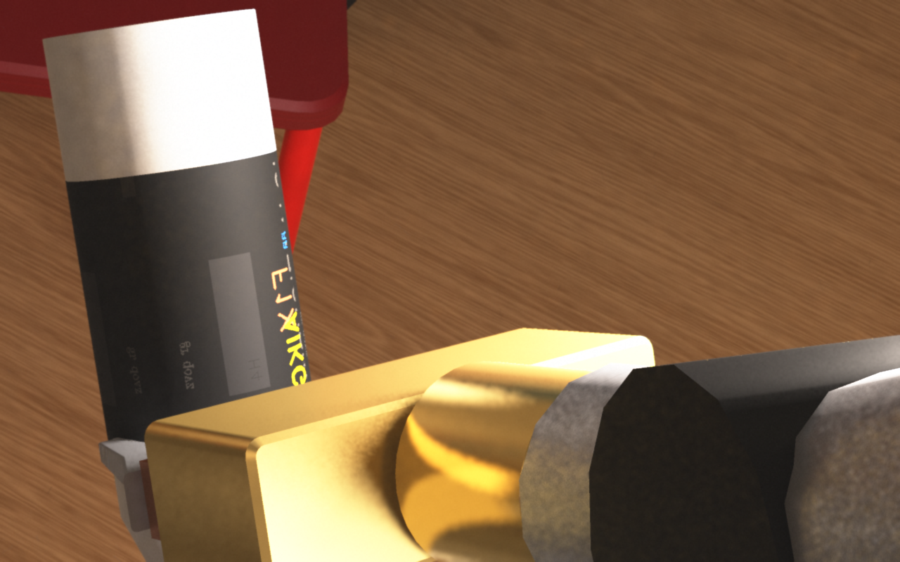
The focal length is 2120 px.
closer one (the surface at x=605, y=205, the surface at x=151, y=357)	the surface at x=151, y=357
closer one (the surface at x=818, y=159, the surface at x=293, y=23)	the surface at x=293, y=23
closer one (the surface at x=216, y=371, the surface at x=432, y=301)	the surface at x=216, y=371
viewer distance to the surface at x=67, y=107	1.9 feet
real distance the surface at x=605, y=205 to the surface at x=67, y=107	5.8 feet
